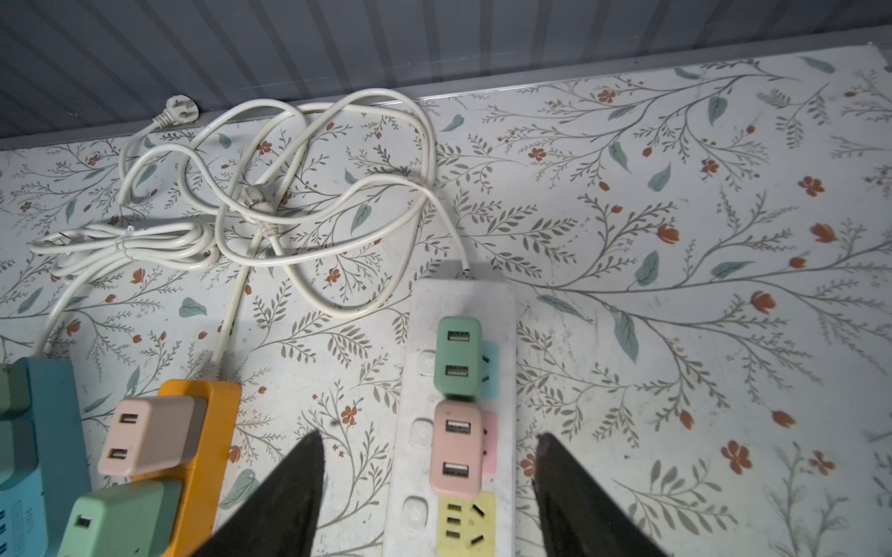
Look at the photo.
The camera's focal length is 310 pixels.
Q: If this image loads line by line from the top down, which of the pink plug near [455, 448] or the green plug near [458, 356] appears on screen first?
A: The green plug.
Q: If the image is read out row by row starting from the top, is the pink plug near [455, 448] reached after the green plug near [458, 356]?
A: Yes.
